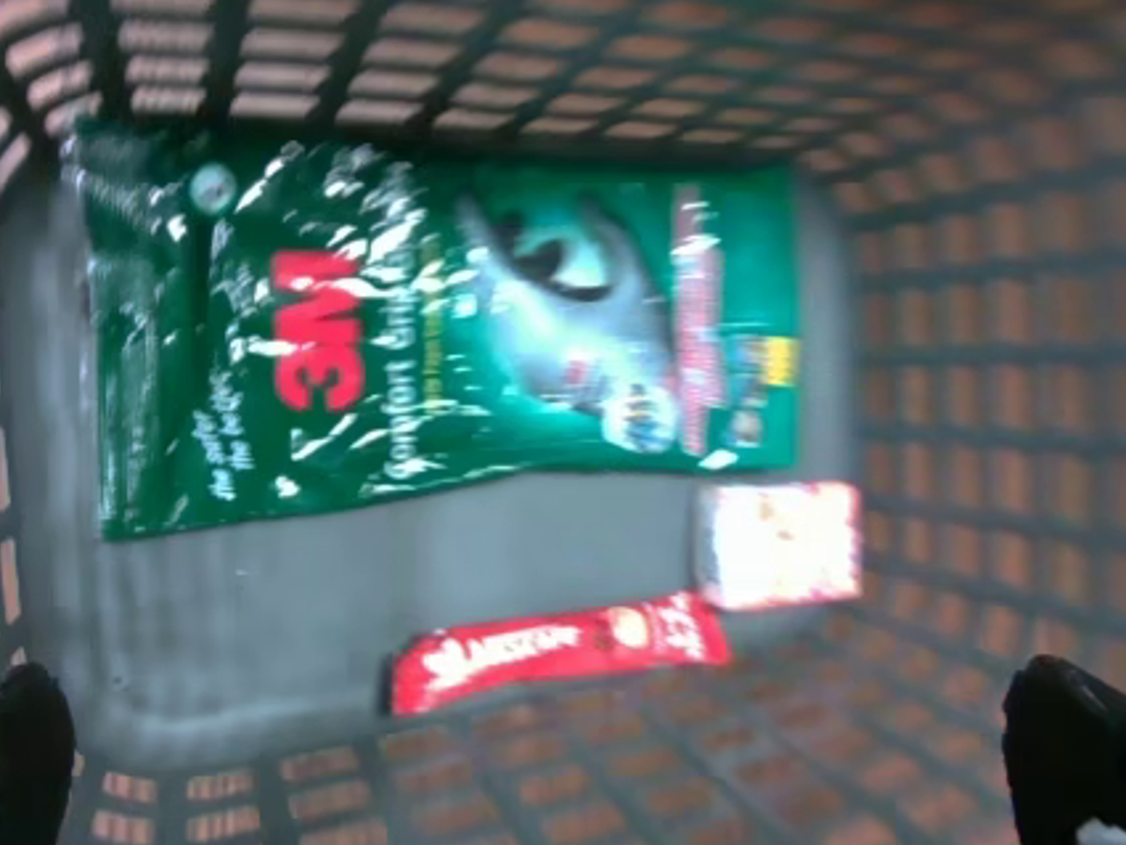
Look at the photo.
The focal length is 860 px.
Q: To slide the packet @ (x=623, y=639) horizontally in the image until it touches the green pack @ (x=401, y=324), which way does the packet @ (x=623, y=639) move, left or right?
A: left
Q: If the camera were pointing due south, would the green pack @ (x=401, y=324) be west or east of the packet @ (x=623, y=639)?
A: east
